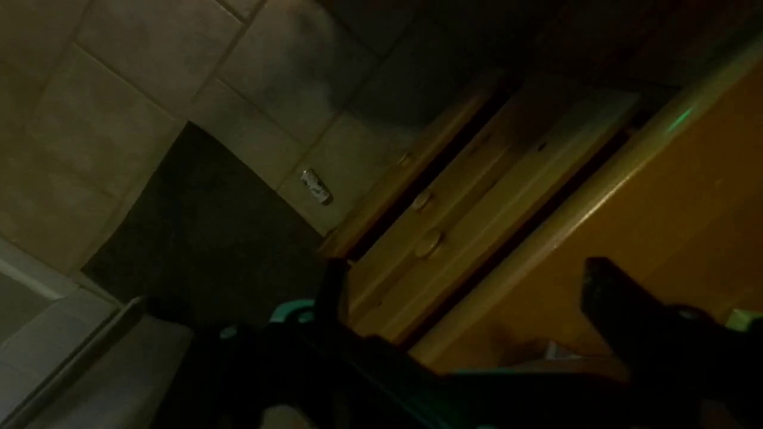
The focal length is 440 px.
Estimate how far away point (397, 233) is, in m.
0.777
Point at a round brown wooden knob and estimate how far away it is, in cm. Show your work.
Location: (430, 242)
Opposite edges: (416, 256), (441, 231)
Apparent span = √((441 − 416)² + (256 − 231)²) = 35 px
Actual span ≈ 4.5 cm
Depth = focal length × actual span / apparent span = 440 × 4.5 / 35 = 56.6 cm
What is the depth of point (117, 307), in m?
1.288
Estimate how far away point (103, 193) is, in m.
1.245
